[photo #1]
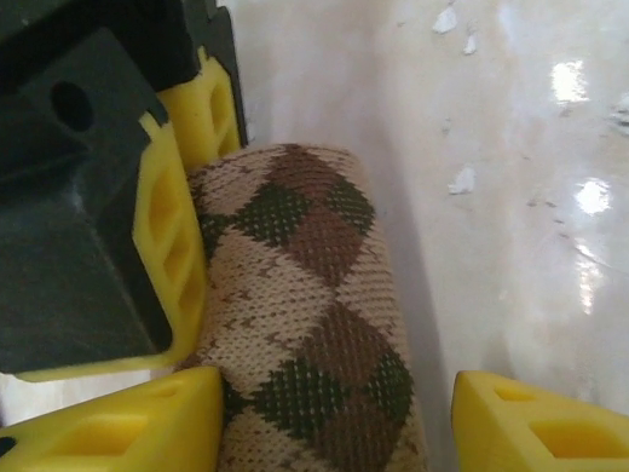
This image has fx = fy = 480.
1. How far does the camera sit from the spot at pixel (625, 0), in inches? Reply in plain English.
Depth: 4.1 inches.
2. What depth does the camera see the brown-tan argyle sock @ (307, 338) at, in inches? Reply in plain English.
Around 3.5 inches.
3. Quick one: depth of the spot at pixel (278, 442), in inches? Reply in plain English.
3.4 inches, roughly.
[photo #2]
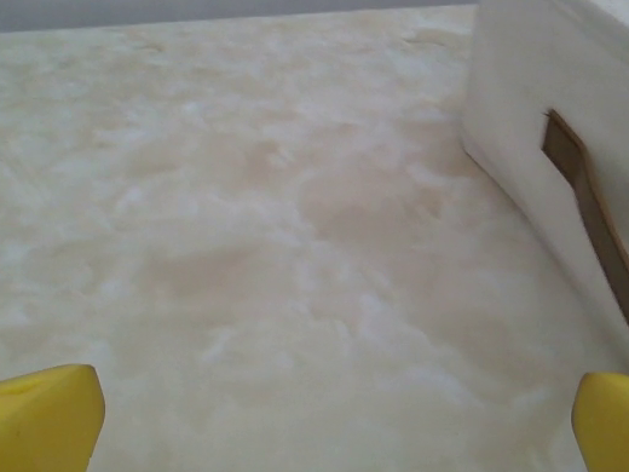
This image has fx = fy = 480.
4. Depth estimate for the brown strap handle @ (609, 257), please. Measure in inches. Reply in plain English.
5.7 inches or so.
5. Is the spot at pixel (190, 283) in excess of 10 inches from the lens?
no
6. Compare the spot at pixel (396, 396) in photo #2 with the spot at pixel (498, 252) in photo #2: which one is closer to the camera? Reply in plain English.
Closer: the spot at pixel (396, 396) in photo #2
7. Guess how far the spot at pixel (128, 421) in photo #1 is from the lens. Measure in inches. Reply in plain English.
That's 2.9 inches.
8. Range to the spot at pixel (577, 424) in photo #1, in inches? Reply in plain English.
Estimated at 2.8 inches.
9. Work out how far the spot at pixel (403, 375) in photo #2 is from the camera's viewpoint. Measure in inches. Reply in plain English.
7.0 inches.
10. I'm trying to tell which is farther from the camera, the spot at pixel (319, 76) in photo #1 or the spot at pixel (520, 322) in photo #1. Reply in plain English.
The farther one is the spot at pixel (319, 76) in photo #1.
